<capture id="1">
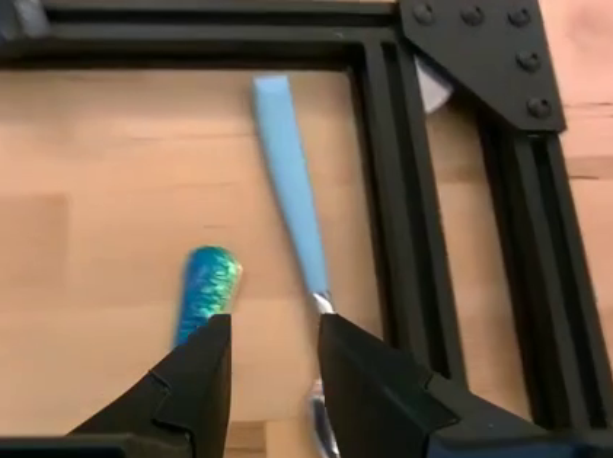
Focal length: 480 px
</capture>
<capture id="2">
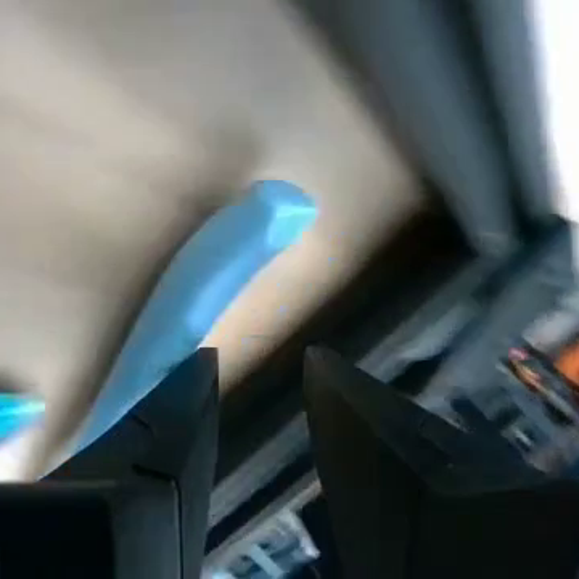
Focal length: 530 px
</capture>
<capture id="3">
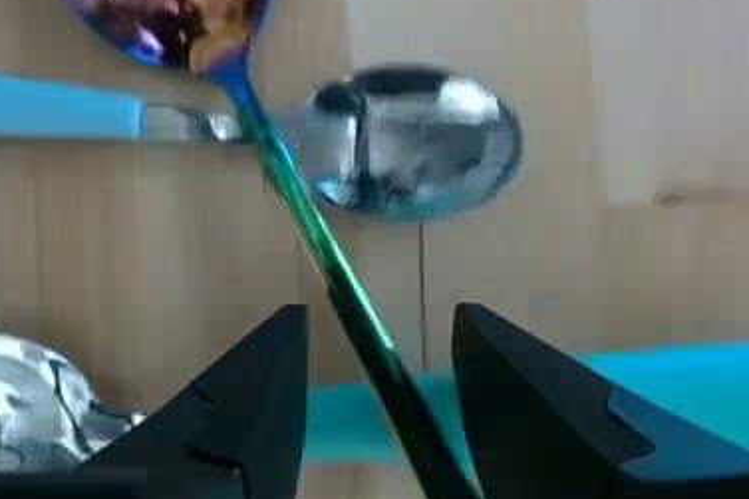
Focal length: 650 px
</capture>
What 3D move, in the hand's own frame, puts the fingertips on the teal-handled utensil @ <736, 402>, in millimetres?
Right: 49 millimeters, down: 2 millimeters, back: 14 millimeters
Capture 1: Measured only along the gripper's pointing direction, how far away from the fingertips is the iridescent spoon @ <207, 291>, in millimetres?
Approx. 68 millimeters
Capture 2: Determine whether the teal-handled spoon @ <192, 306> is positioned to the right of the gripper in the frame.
No
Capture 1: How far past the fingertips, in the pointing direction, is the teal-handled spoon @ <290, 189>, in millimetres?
Approx. 92 millimeters
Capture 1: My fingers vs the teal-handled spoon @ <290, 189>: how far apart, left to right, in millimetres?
Right: 8 millimeters
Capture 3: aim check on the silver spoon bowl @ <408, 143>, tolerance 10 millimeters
No
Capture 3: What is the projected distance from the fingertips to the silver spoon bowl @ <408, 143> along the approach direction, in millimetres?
Approx. 10 millimeters
